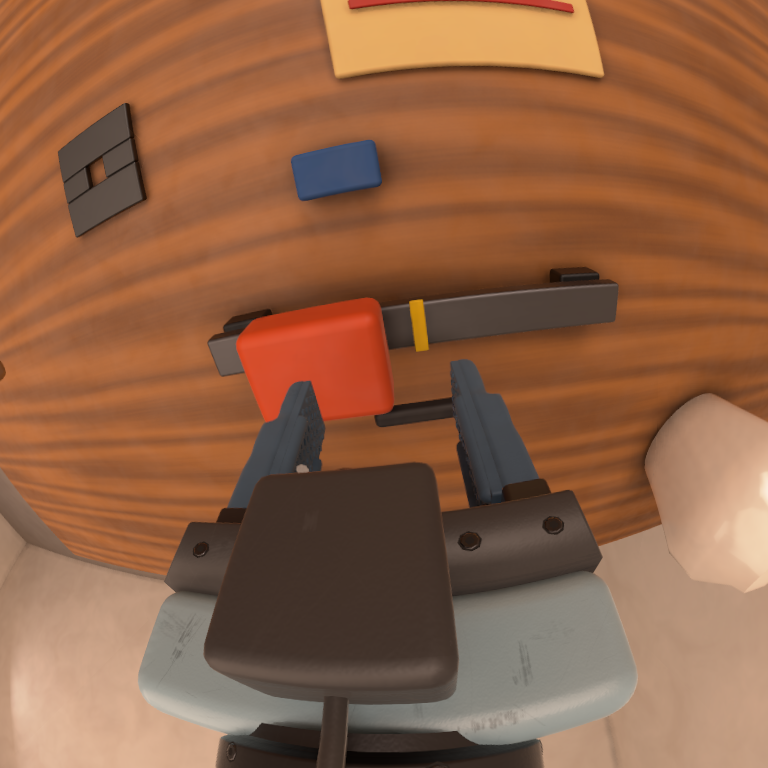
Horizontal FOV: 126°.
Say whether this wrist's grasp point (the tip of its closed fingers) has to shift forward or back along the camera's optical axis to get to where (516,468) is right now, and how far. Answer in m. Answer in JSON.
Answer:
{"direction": "back", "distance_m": 0.069}

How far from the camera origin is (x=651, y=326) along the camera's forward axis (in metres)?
0.288

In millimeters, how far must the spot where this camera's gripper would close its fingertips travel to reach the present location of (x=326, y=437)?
214

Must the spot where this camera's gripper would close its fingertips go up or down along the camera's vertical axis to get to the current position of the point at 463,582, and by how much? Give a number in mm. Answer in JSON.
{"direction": "down", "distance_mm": 30}

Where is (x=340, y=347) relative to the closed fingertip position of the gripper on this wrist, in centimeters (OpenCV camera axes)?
(-2.5, -2.6, 3.7)

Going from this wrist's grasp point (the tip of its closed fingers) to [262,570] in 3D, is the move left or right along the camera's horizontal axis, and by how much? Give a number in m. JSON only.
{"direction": "left", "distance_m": 0.016}

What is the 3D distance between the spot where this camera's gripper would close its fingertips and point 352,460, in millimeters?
233

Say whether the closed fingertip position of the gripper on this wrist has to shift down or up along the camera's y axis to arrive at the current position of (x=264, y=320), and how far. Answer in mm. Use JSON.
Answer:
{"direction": "up", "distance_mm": 46}

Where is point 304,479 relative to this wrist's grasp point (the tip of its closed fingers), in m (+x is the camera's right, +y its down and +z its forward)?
(-0.013, 0.010, -0.103)

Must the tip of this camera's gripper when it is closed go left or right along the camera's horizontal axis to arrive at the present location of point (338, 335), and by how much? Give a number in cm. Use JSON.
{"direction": "left", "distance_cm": 2.5}

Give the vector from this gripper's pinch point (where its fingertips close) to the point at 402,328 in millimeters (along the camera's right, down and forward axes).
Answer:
(13, -46, 95)

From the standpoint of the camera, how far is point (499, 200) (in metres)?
0.237

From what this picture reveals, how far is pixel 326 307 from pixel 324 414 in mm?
67

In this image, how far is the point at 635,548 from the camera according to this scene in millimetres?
1126

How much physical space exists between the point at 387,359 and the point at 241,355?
0.291 feet

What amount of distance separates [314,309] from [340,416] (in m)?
0.069

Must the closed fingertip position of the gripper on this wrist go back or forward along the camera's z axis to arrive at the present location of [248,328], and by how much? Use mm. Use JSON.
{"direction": "forward", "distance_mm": 45}

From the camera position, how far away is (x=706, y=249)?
23.8cm

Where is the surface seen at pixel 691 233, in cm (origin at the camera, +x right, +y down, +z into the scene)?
(31.2, -15.2, 23.3)

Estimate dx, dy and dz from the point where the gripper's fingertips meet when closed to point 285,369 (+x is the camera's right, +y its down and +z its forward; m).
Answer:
(-0.059, -0.014, 0.044)
